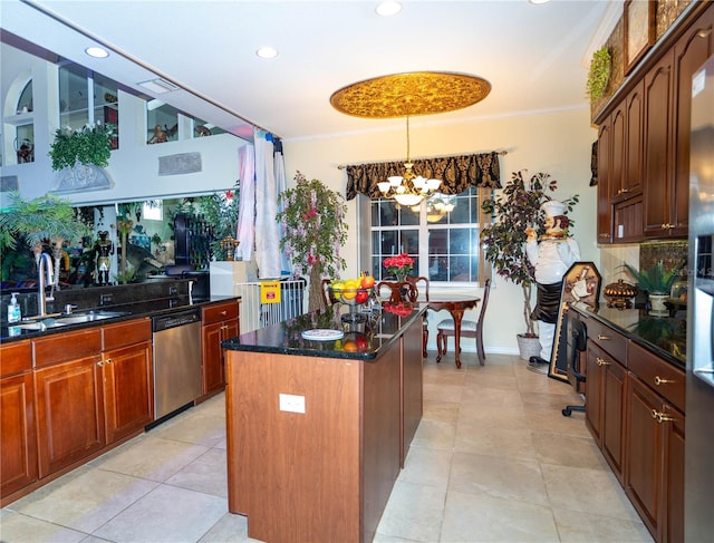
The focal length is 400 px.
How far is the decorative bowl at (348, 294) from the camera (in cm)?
230.1
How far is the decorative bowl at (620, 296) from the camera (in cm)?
284.5
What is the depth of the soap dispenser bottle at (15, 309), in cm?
246.5
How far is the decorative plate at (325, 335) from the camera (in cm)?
183.9
